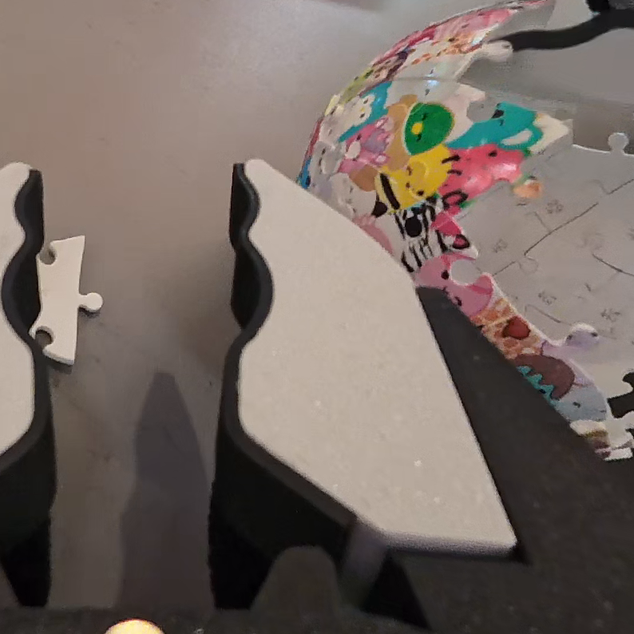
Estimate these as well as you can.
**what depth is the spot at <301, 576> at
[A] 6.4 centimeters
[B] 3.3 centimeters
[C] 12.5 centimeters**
A

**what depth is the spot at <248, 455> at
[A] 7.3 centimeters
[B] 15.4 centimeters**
A

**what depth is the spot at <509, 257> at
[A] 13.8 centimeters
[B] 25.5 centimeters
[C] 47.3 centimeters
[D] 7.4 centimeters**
B

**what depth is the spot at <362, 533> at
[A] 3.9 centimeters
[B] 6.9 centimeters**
B

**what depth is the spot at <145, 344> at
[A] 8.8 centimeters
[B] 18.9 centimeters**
B

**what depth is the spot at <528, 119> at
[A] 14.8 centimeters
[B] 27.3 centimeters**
A

